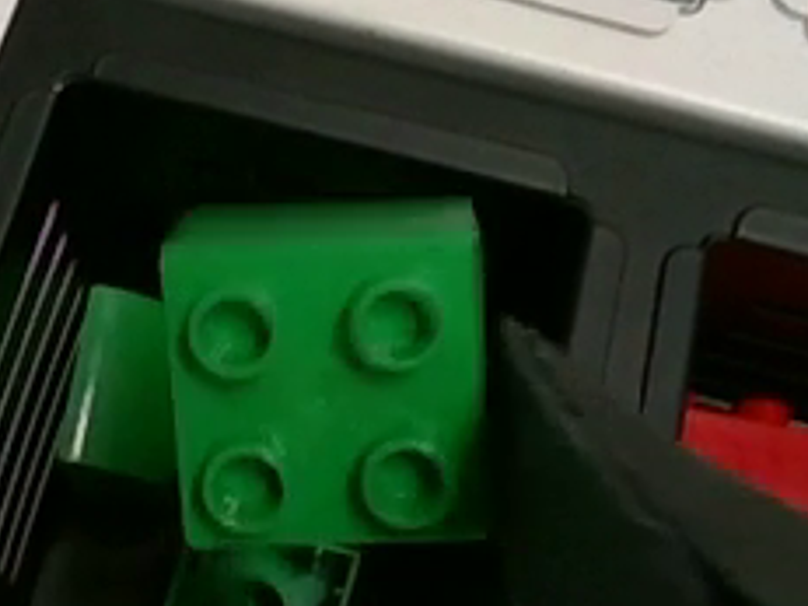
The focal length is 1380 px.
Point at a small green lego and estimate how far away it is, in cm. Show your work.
Pixel: (117, 425)
Edge pixels: (112, 472), (148, 297)
Size in the image = √((148 − 112)² + (472 − 297)²) = 179 px
Physical size ≈ 3.1 cm
Distance = focal length × physical size / size in the image = 1380 × 3.1 / 179 = 23.9 cm
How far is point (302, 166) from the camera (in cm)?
19.9
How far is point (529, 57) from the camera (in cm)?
19.6
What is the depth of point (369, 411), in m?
0.14
